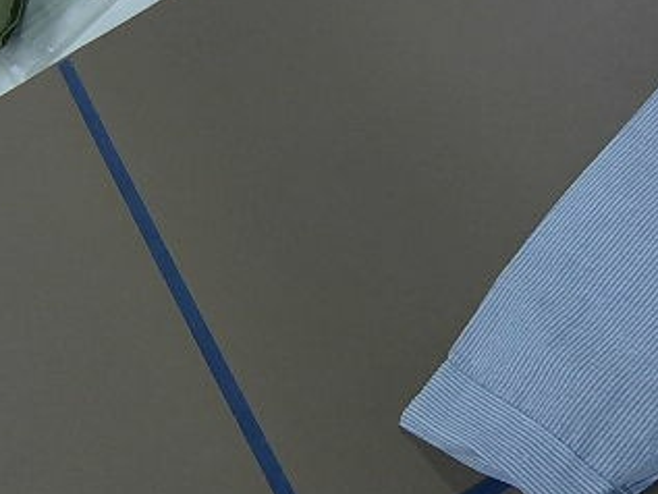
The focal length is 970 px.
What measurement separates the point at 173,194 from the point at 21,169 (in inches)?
4.50

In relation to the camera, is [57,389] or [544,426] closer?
[544,426]

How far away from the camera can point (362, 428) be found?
52.5cm

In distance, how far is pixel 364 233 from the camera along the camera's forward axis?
22.45 inches

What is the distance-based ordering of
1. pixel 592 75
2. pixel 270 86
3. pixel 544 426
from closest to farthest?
pixel 544 426 → pixel 592 75 → pixel 270 86

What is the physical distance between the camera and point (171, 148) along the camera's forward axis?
0.624 m

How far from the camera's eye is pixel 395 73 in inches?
23.97

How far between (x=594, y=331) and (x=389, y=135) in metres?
0.171

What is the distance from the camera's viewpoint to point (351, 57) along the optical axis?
62.1 centimetres

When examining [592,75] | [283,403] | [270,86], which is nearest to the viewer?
[283,403]

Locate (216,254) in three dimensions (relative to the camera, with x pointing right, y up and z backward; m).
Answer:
(-0.068, -0.004, -0.586)

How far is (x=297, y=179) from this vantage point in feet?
1.950

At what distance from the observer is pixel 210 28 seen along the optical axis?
656mm

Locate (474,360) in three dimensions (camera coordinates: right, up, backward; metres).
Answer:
(0.078, -0.061, -0.525)

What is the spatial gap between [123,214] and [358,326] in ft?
0.568

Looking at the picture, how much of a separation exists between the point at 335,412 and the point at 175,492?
0.322 feet

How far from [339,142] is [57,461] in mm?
253

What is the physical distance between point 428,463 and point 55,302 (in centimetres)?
25.1

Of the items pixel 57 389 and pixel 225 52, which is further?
pixel 225 52

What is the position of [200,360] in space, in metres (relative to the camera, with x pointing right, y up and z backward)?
(-0.075, -0.065, -0.561)

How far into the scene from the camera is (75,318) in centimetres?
59.0

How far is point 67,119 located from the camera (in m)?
0.651
